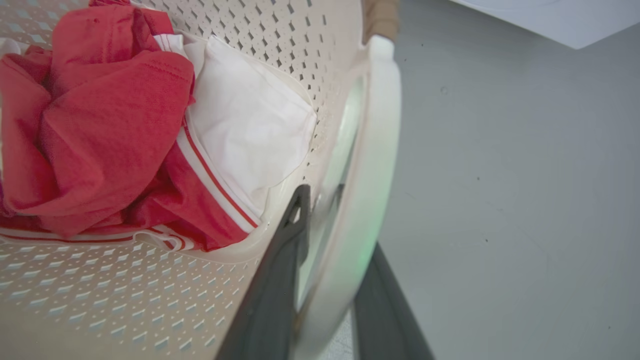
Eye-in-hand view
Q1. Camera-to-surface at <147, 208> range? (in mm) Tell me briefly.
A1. 200 mm, roughly.

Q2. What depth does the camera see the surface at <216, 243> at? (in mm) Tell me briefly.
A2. Roughly 220 mm.

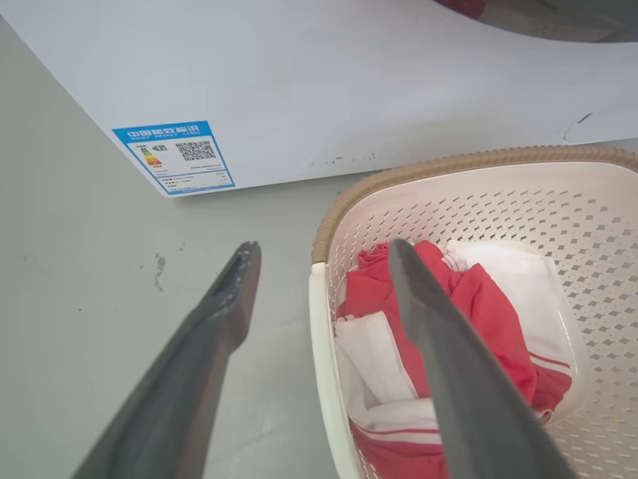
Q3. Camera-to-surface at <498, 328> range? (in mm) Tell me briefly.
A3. 270 mm, roughly.

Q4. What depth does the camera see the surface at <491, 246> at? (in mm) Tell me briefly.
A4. Roughly 355 mm.

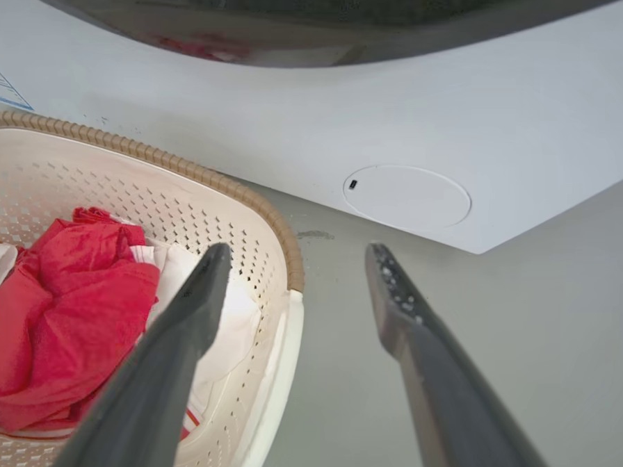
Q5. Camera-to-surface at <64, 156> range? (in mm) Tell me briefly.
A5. 278 mm, roughly.

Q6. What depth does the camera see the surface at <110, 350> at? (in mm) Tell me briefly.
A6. Roughly 274 mm.

